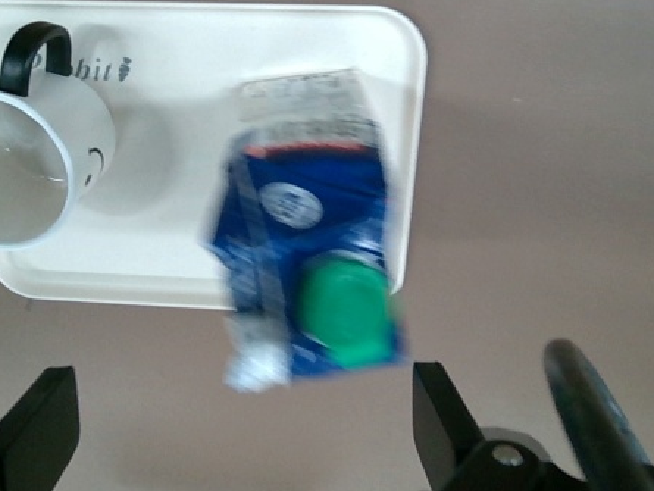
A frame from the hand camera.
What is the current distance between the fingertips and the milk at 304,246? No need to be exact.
0.07 m
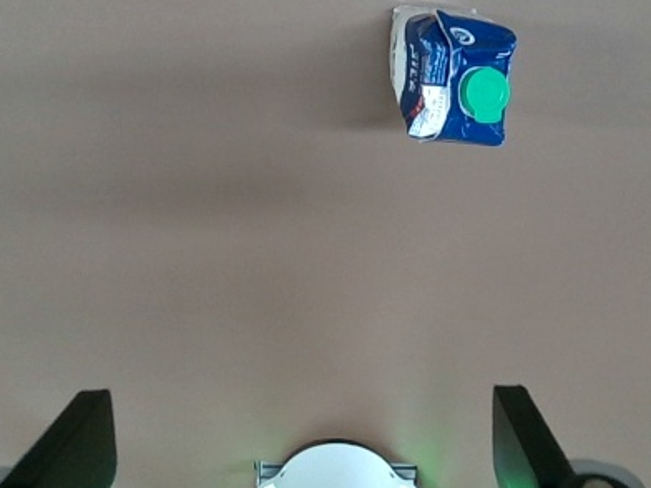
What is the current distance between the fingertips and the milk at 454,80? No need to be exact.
0.28 m
